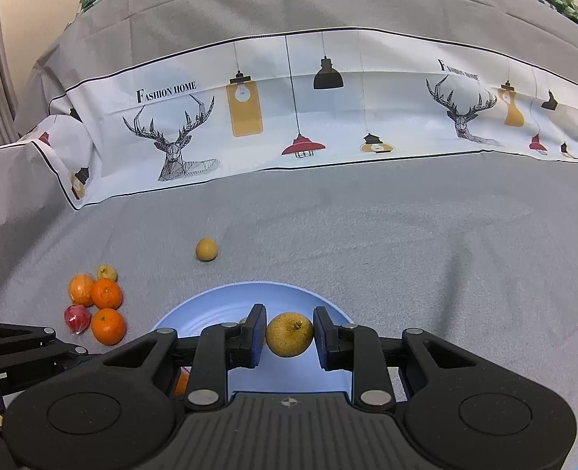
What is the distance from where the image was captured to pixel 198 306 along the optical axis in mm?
265

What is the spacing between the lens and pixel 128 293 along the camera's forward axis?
307mm

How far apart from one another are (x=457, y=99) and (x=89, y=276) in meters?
0.726

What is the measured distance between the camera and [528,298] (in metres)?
0.245

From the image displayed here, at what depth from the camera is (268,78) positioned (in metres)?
0.511

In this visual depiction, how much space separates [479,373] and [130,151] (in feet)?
2.119

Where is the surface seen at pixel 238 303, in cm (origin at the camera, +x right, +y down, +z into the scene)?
(-4.8, 6.5, 27.4)

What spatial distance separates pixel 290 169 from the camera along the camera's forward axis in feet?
1.587

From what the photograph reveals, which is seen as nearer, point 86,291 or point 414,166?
point 86,291

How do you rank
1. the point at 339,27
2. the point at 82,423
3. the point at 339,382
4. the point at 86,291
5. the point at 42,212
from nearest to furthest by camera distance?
1. the point at 82,423
2. the point at 339,382
3. the point at 86,291
4. the point at 42,212
5. the point at 339,27

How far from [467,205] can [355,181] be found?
17.5 cm

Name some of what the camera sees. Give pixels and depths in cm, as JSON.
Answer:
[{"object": "red wrapped fruit", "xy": [77, 319], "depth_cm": 25.1}, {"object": "small yellow fruit", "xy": [105, 273], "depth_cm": 30.4}, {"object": "yellow-brown fruit", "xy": [290, 335], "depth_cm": 12.9}]

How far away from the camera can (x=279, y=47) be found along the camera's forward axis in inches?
18.87

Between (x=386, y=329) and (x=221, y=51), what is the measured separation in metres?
0.545

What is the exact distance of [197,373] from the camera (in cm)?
6.6

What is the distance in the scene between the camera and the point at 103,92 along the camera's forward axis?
47.6 centimetres

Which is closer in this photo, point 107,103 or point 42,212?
point 42,212

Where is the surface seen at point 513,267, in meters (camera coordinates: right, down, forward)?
(0.273, 0.037, 0.281)
